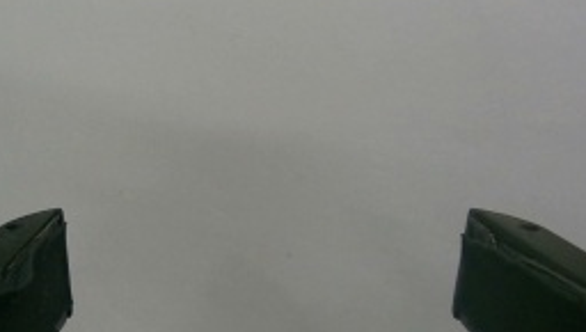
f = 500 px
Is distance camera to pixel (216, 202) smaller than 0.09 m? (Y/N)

N.

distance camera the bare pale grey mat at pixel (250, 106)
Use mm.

182 mm.

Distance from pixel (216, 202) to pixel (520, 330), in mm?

95 mm.

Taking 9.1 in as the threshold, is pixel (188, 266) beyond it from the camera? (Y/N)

N.

